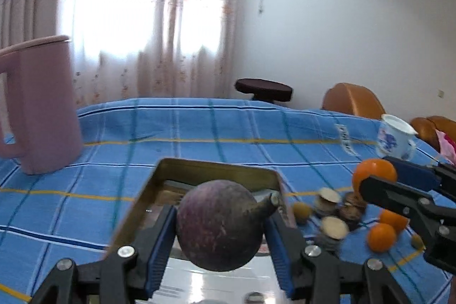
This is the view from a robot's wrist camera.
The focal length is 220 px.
the dark fruit @ column 220, row 218 width estimate (cm): 4.4
shallower of the dark fruit @ column 220, row 218 and the blue checked cloth: dark fruit
